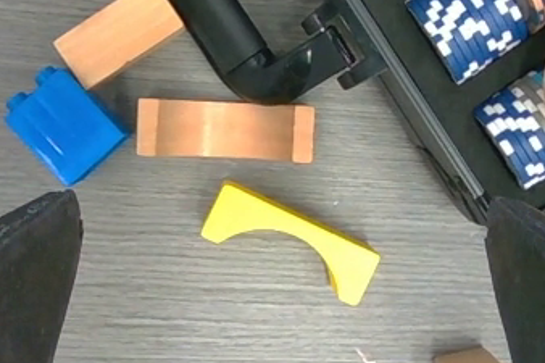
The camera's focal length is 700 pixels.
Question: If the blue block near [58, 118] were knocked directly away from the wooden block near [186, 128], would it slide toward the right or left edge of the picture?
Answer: left

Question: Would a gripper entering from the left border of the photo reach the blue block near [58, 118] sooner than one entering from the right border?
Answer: yes

